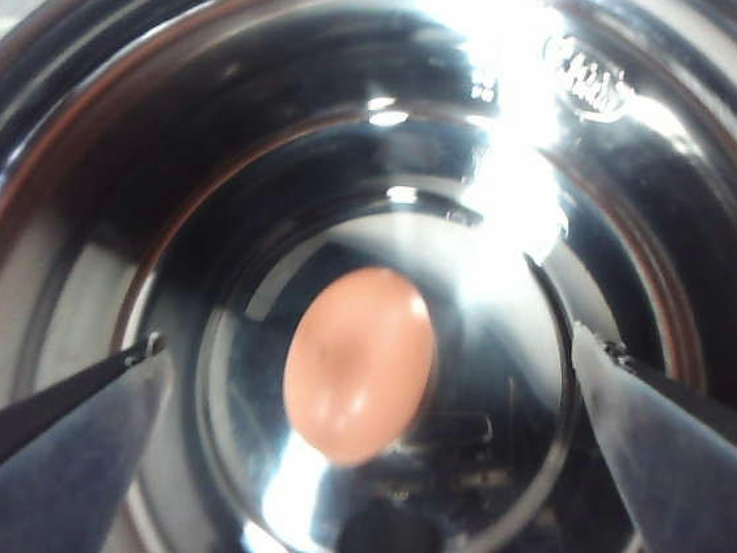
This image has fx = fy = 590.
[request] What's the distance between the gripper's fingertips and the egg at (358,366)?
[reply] 4.0 centimetres.
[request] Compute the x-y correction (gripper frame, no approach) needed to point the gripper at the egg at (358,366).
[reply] 0.6 centimetres to the left and 2.5 centimetres down.
